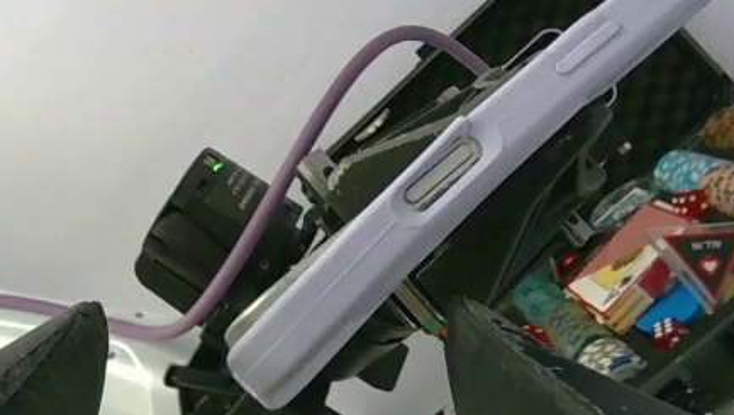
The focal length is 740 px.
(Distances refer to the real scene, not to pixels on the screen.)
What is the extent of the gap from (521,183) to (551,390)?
10.0 centimetres

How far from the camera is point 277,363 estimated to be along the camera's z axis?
13.7cm

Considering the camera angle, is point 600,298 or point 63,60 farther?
point 63,60

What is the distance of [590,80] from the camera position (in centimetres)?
15.5

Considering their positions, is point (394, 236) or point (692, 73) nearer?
point (394, 236)

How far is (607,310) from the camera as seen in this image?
0.527 metres

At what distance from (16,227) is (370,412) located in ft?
1.378

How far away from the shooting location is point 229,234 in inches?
11.86

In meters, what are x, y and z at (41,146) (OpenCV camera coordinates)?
(-0.322, -0.061, 0.692)

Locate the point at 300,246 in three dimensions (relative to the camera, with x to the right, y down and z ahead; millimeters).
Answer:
(-29, 17, 311)

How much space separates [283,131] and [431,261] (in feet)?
1.659

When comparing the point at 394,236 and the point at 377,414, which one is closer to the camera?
the point at 394,236

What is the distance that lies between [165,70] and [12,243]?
9.49 inches

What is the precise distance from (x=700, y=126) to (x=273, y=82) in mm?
377

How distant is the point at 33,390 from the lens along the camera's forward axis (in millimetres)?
101

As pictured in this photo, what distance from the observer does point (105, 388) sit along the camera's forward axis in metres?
0.357

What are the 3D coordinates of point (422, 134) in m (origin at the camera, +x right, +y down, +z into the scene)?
(0.014, -0.019, 0.201)

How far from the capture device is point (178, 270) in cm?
31.3

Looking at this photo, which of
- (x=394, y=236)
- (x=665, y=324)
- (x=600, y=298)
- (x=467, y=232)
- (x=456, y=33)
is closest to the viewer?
(x=394, y=236)

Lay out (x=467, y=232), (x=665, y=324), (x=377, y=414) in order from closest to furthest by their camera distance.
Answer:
(x=467, y=232)
(x=665, y=324)
(x=377, y=414)

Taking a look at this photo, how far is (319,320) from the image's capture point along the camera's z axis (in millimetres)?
137

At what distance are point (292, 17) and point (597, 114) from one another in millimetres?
544

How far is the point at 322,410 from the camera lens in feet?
1.105
